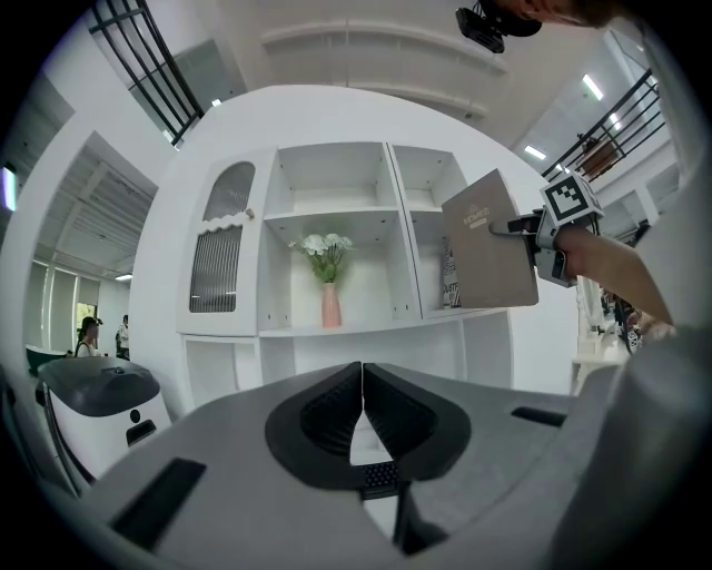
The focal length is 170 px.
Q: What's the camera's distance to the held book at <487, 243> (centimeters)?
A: 29.3 centimeters
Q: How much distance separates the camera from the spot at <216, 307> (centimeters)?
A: 36.6 centimeters
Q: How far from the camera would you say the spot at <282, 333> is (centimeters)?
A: 37.8 centimeters
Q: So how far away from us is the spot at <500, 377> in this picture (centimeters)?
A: 40.9 centimeters
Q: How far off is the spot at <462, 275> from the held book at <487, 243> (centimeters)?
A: 10.2 centimeters
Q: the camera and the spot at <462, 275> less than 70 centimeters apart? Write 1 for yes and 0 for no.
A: 1
